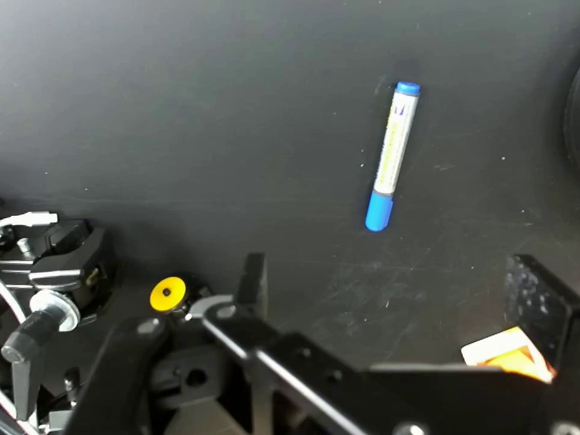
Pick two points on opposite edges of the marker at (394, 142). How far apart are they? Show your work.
Physical size ≈ 13.1 cm
Endpoints: (373, 231), (409, 82)
Apparent size = √((409 − 373)² + (231 − 82)²) = 153 px
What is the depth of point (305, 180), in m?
0.385
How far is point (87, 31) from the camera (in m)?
0.322
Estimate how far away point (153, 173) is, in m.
0.377
